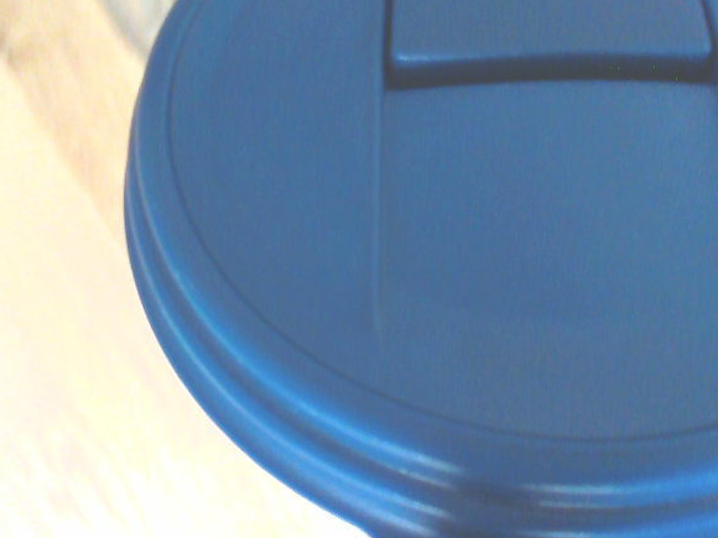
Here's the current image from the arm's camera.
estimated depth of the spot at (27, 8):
30.7 cm.
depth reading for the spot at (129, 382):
36.6 cm.
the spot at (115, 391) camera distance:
36.5 cm.
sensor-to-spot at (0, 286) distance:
33.8 cm.
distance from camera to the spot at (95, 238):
34.1 cm.
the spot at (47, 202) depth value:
33.2 cm.
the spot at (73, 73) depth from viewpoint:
31.8 cm.
